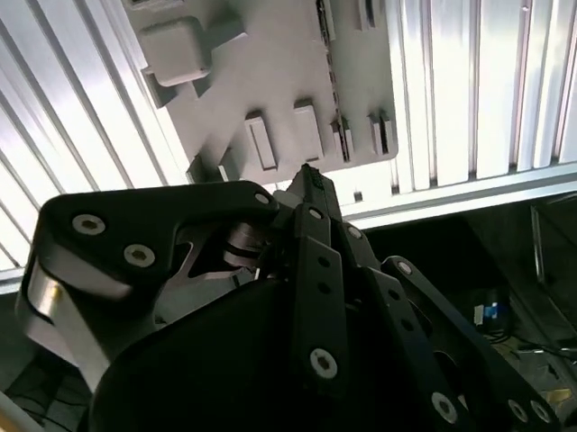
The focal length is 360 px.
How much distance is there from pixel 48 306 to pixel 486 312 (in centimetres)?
122.0

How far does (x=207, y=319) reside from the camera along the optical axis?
0.07m

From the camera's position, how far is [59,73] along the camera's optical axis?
1.075 ft

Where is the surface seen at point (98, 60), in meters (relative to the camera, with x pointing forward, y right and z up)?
(0.320, -0.171, 0.138)

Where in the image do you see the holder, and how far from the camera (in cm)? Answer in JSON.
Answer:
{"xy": [270, 73], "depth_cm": 31.4}

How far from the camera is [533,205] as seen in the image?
116.4 cm

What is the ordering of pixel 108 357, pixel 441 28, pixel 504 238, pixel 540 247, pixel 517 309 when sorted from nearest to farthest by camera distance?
pixel 108 357 → pixel 441 28 → pixel 517 309 → pixel 540 247 → pixel 504 238

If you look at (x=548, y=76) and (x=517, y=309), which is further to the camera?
(x=517, y=309)

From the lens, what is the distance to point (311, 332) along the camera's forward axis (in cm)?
7.1

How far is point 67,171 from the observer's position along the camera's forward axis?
15.06 inches

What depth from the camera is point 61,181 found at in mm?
390

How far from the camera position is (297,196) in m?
0.14

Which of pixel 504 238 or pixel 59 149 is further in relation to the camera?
pixel 504 238

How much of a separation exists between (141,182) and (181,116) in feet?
0.31

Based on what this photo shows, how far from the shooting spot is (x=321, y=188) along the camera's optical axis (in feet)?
0.51

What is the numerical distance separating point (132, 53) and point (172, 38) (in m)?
0.17

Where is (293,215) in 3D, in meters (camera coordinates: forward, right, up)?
(0.124, 0.002, -0.001)

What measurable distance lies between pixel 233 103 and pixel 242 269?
0.817 ft
